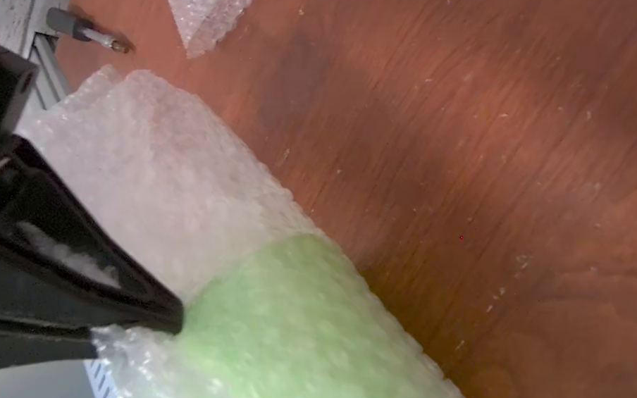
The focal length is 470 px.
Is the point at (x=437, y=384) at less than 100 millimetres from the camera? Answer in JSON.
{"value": false}
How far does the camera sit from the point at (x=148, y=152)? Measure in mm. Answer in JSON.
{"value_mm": 193}
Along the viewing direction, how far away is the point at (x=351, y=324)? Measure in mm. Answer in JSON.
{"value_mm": 157}
